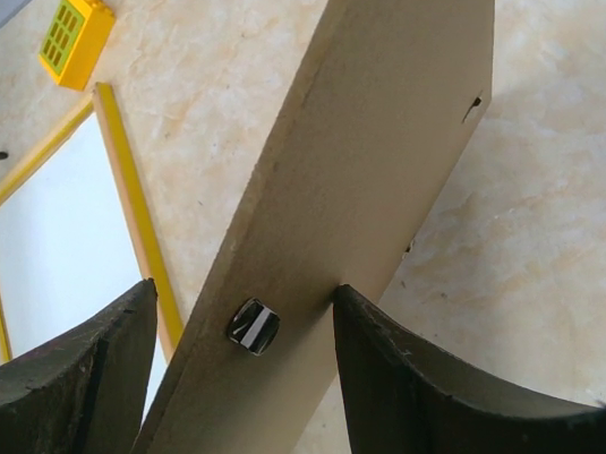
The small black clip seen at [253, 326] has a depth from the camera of 11 cm.
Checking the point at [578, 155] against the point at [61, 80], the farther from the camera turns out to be the point at [61, 80].
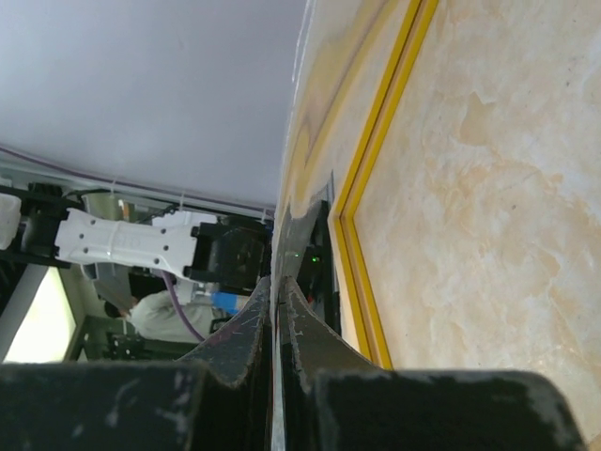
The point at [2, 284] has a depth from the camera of 373 cm.
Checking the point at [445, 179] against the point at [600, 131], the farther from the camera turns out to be the point at [445, 179].
